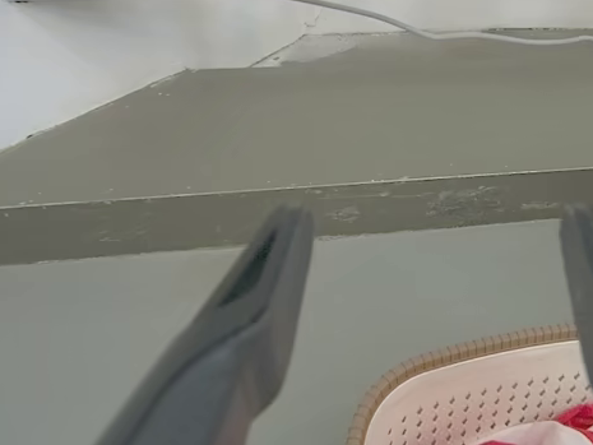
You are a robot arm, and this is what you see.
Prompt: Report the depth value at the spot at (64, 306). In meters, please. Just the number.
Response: 0.662

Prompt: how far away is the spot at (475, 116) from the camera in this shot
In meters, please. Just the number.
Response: 0.728

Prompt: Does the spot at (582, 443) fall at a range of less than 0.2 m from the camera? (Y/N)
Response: N.

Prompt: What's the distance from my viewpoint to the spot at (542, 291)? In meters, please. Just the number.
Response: 0.615

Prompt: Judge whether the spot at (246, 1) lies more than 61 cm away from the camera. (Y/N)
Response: Y.

